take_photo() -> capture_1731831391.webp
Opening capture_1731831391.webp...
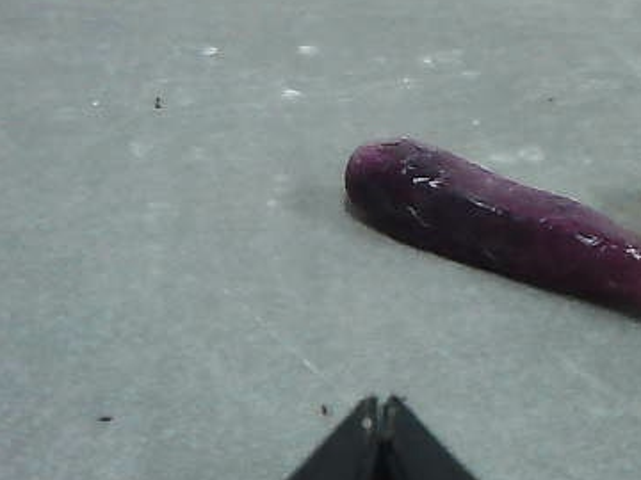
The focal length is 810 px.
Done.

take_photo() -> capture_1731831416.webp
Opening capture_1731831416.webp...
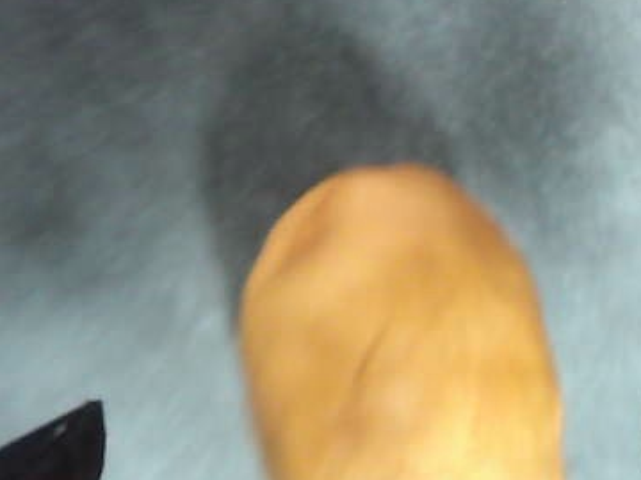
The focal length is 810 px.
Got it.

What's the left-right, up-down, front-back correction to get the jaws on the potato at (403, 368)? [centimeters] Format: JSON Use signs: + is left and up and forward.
{"left_cm": -0.4, "up_cm": 1.1, "forward_cm": -0.2}
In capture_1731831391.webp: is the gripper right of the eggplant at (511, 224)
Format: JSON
{"estimate": false}
